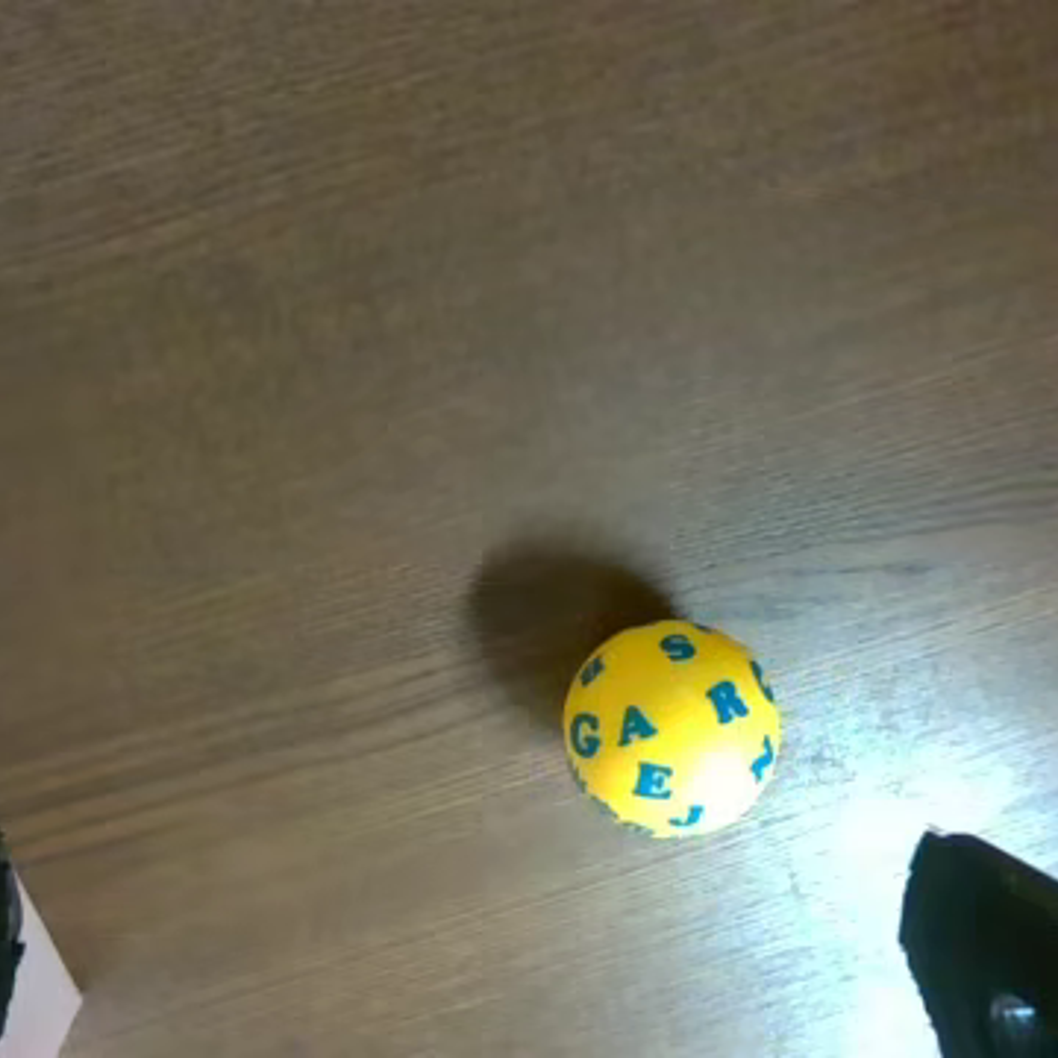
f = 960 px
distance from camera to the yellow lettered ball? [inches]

10.4

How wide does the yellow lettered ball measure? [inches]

2.4

